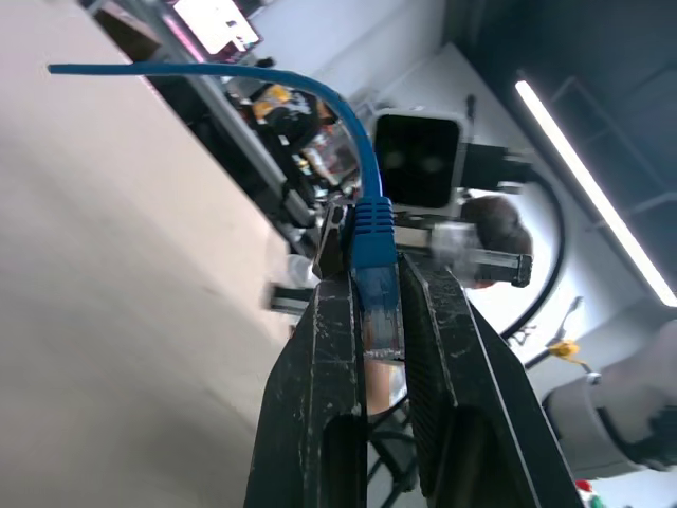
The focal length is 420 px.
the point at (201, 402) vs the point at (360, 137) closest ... The point at (360, 137).
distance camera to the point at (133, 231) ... 28.6 centimetres.
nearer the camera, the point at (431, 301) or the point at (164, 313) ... The point at (431, 301).
